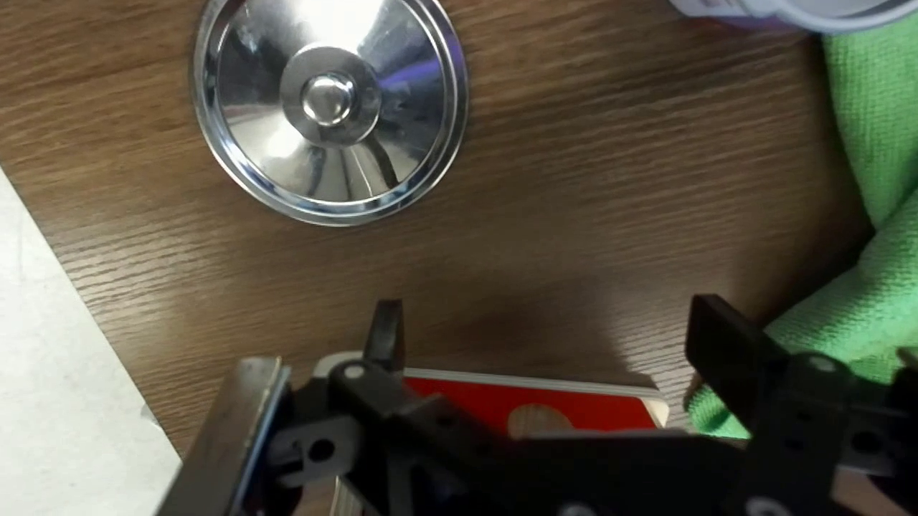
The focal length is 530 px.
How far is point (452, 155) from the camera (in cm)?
20.6
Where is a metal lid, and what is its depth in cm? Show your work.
Pixel: (330, 87)
Opposite edges: (196, 112), (466, 112)
Apparent size = 466 - 196 = 270 px
Actual size ~ 10.2 cm
Depth = focal length * actual size / apparent size = 530 * 10.2 / 270 = 20.0 cm
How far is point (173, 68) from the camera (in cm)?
19.5
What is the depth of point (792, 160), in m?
0.21
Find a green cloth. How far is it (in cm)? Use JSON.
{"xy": [852, 321], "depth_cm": 20.3}
